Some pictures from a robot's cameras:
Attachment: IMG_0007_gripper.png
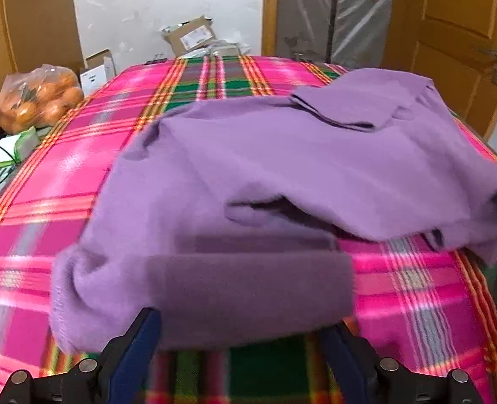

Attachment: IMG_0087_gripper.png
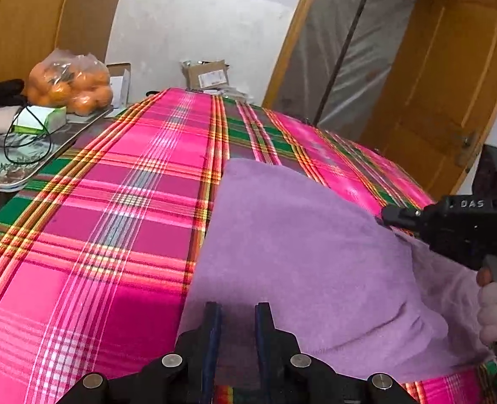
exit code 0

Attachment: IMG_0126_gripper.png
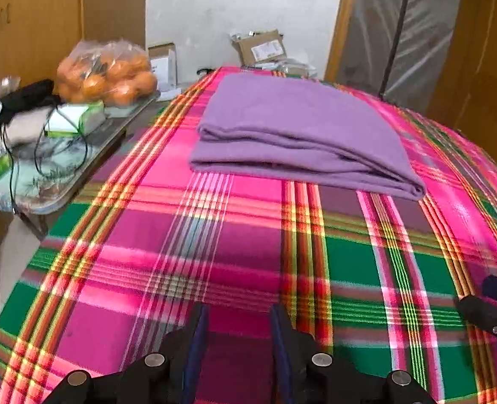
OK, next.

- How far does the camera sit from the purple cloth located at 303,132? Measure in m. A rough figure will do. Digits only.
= 0.21
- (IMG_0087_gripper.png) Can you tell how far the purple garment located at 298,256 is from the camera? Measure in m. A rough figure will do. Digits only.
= 0.18
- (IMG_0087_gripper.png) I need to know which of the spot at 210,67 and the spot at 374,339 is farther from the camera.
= spot at 210,67
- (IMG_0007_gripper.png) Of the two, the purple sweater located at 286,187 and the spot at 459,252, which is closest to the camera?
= purple sweater located at 286,187
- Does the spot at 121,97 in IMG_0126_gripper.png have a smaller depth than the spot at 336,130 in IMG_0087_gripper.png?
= Yes
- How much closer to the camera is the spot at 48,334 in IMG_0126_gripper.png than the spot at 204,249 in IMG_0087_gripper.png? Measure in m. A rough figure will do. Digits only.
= 0.07
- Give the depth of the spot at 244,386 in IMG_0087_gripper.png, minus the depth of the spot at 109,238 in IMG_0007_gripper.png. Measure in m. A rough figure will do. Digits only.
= -0.03
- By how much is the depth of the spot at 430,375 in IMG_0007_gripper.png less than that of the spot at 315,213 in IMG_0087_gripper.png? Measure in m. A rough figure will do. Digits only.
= 0.17
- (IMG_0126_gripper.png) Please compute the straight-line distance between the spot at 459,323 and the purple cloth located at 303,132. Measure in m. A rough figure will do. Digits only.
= 0.19
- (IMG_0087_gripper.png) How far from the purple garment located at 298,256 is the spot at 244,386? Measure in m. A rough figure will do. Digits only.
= 0.10
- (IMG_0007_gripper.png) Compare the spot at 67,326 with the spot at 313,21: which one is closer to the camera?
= spot at 67,326
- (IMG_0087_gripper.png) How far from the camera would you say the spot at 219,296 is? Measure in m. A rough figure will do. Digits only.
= 0.14
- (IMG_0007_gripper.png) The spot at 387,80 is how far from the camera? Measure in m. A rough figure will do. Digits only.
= 0.41
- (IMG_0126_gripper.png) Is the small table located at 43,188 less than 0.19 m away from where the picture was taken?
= No
